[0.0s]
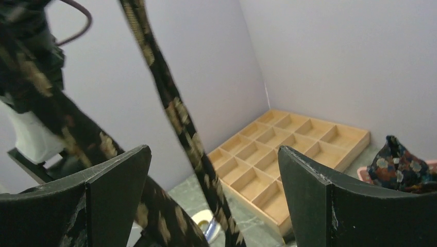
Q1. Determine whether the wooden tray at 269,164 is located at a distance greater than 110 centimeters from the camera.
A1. No.

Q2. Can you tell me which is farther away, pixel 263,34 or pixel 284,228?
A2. Pixel 263,34.

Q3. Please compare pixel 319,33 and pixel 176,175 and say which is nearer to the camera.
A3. Pixel 319,33.

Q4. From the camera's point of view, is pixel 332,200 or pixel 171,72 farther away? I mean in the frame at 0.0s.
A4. Pixel 171,72.

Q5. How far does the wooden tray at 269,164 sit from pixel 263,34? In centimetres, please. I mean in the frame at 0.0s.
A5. 52 centimeters.

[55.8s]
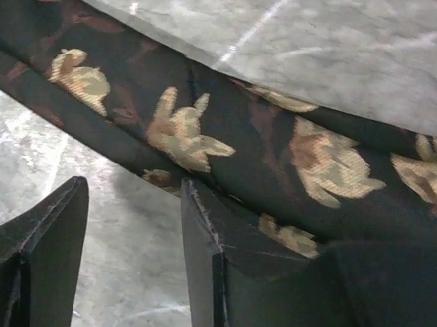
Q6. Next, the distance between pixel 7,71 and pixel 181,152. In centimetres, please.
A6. 8 centimeters.

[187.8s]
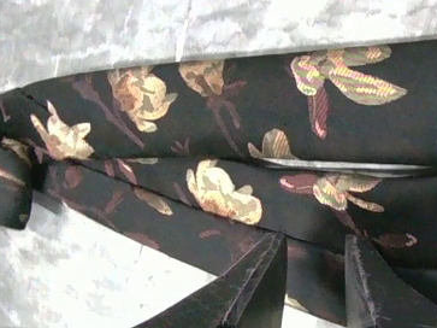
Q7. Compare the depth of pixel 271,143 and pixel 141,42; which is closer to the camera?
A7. Pixel 271,143.

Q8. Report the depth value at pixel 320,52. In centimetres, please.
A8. 15 centimeters.

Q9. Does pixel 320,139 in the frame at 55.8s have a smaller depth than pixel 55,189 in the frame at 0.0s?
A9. No.

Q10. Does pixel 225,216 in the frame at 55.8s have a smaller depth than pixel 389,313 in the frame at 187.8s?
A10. No.

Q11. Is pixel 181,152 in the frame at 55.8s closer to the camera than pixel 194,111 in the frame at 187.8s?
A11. Yes.

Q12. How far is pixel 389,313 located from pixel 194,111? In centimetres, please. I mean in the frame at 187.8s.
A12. 10 centimeters.

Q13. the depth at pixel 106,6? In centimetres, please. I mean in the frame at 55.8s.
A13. 15 centimeters.

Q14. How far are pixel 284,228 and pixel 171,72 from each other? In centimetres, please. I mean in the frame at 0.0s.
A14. 63 centimeters.

